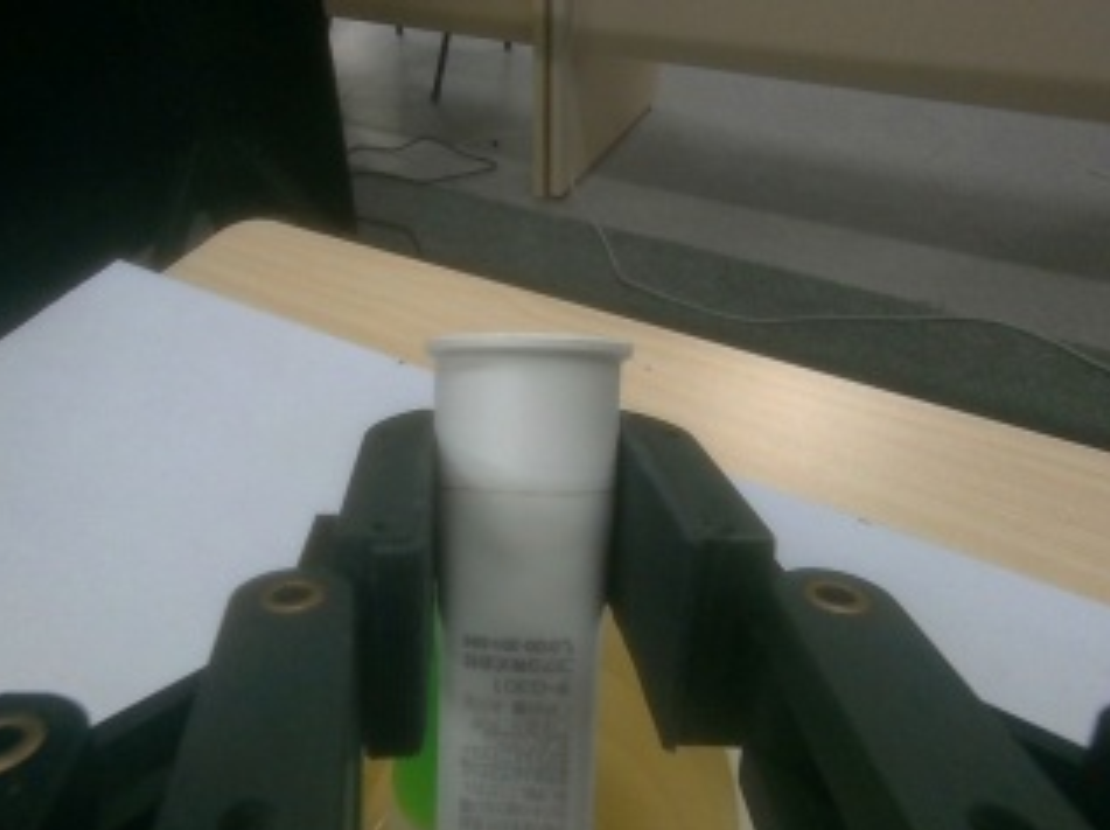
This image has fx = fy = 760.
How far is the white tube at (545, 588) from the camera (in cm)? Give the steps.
True size ≈ 1.6 cm
Endpoints: (446, 588), (600, 588)
Size in pixels = 600 − 446 = 154 px
Depth = focal length × true size / size in pixels = 760 × 1.6 / 154 = 7.9 cm
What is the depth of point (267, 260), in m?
0.458
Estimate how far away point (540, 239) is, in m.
1.621
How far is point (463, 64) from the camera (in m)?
2.303
